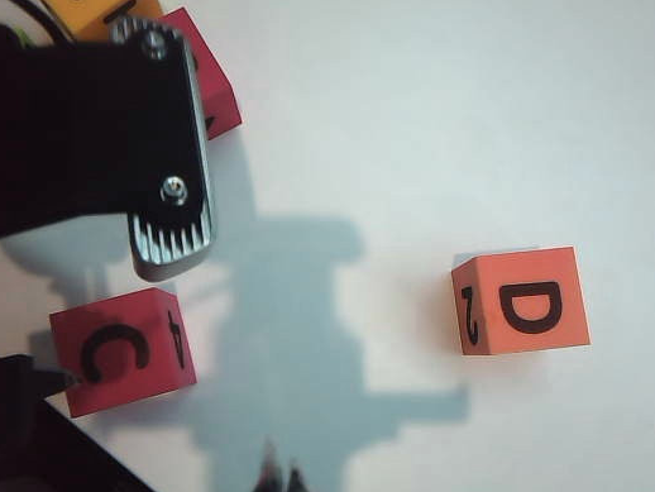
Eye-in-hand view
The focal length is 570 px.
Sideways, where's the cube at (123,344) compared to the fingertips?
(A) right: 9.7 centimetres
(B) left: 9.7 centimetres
(B) left: 9.7 centimetres
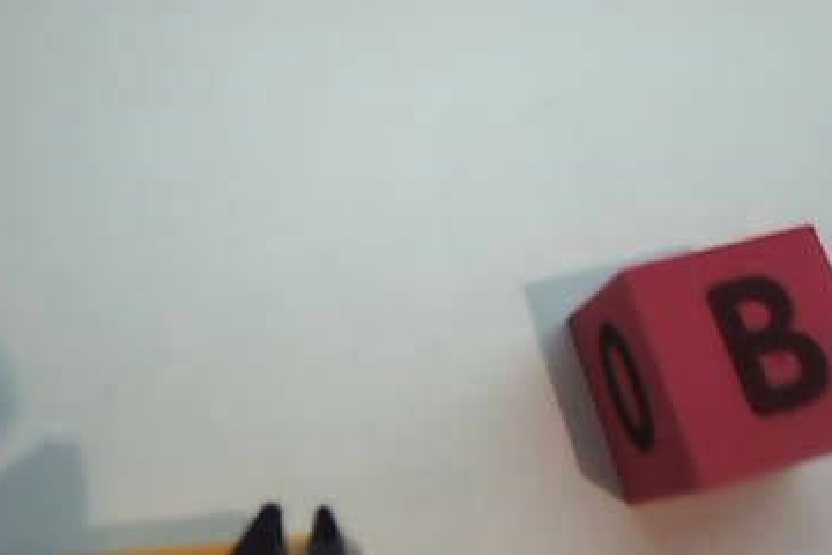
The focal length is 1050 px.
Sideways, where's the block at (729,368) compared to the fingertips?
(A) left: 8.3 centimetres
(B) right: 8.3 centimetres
(B) right: 8.3 centimetres
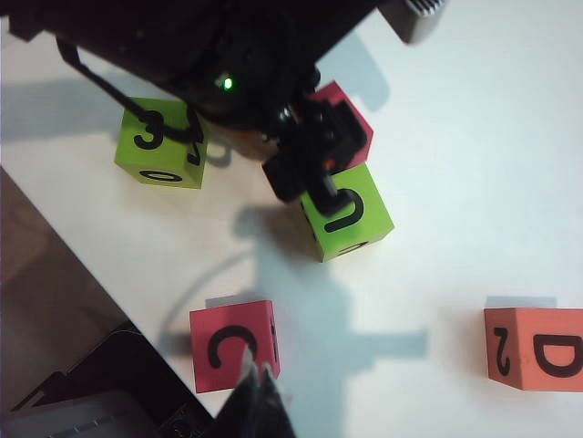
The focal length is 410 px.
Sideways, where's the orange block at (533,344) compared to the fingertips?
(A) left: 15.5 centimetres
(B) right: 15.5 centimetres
(B) right: 15.5 centimetres
